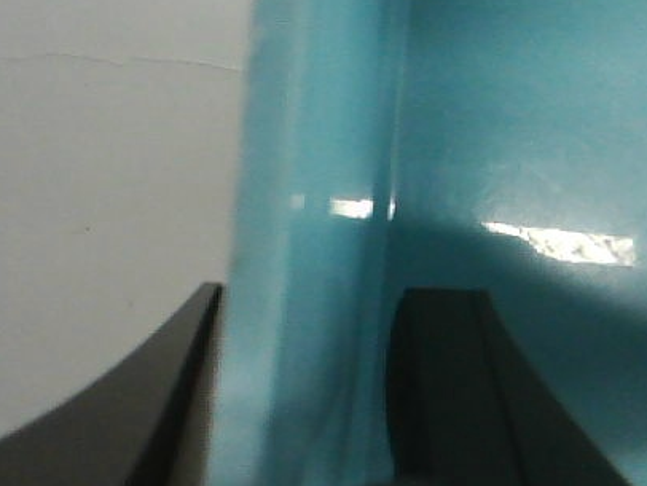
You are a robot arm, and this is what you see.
**what depth is the point at (244, 462) at
(Unit: mm)**
around 71 mm

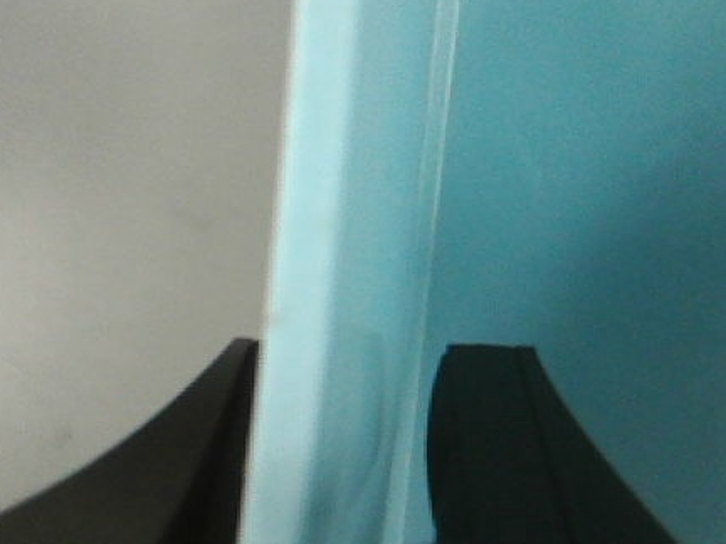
**what depth is the light blue tub at (661, 143) at
(Unit: mm)**
around 201 mm

